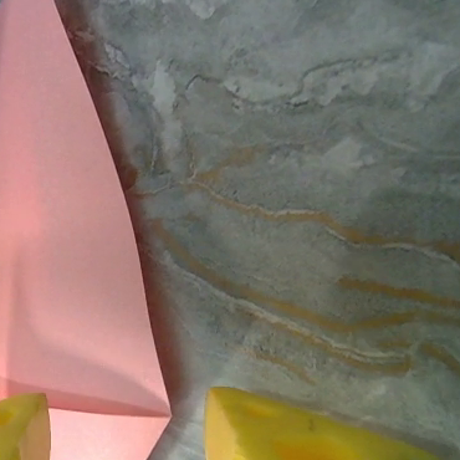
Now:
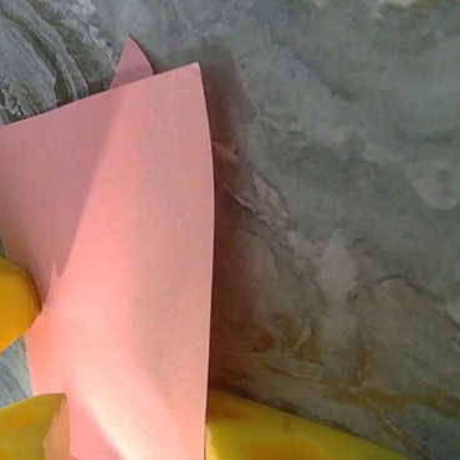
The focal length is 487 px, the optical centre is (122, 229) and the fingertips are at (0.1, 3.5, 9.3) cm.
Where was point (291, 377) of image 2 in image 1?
[153, 195]
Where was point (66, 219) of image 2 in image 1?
out of view
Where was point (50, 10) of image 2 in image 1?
out of view
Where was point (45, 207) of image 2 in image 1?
out of view
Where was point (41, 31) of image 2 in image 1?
out of view
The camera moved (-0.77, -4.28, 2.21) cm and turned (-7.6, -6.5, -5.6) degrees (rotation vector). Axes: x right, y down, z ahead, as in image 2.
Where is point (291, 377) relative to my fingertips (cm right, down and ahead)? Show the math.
Same point in image 1: (153, 195)
Lens distortion: small
Without the rotation = (153, 195) rotated by (7.6, 6.5, 5.6) degrees = (217, 134)
Disparity in y = 134 − 377 = -243 px
Pixels from centre = 134 − 229 = -95 px
Depth = (focal length × move down − pixels from centre × move ahead) / disparity = (487 × (-4.28) − (-95) × 2.21) / (-243) = (-2084.36 − (-209.95)) / (-243) = -1874.41 / (-243) = 7.7 cm
Right of the camera = (x − centre x) × depth / focal length = (291 − 122) × 7.7 / 487 = 2.7 cm
Down from the camera = (y − centre y) × depth / focal length = (377 − 229) × 7.7 / 487 = 2.3 cm
Offset = (right, down, depth) − fingertips = (2.7, 2.3, 7.7) − (0.1, 3.5, 9.3) = (2.6, -1.2, -1.6) cm
If I closed now, would that point be between the fingertips? maybe
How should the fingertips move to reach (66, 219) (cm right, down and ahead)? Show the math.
Same point in image 1: out of view, so can't triangulate
Depth by eye ≈ 11.5 cm
Right of the camera = (x − centre x) × depth / focal length = (66 − 122) × 11.5 / 487 = -1.3 cm
Down from the camera = (y − centre y) × depth / focal length = (219 − 229) × 11.5 / 487 = -0.2 cm
Offset = (right, down, depth) − fingertips = (-1.3, -0.2, 11.5) − (0.1, 3.5, 9.3) = (-1.4, -3.7, 2.2) cm
If I closed now, would that point be between the fingertips? no
